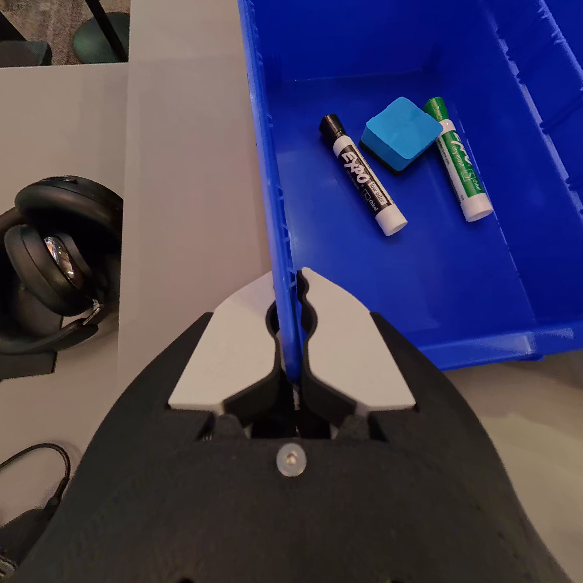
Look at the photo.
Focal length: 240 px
Prompt: At what distance from the camera does the spot at <320, 144> appear?
Response: Estimated at 22.5 cm.

Prompt: At what distance from the camera does the spot at <297, 27> appear?
Response: Estimated at 20.5 cm.

Prompt: At what distance from the camera does the light-blue eraser block located at <400, 138> appear?
Response: Estimated at 20.4 cm.

Prompt: At what distance from the camera does the green marker located at <457, 161> appear?
Response: Estimated at 20.6 cm.

Prompt: At what distance from the camera does the blue plastic bin located at <473, 284> appear?
Response: Estimated at 19.8 cm.

Prompt: At what distance from the camera does the black marker located at <363, 175> appear?
Response: Estimated at 20.0 cm.

